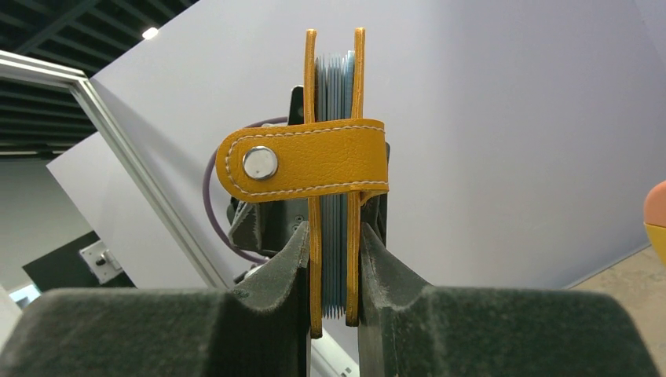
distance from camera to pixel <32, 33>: 272.2 cm
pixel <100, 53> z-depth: 322.5 cm
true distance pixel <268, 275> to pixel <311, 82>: 6.6 cm
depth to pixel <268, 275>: 8.8 cm
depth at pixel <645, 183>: 70.9 cm
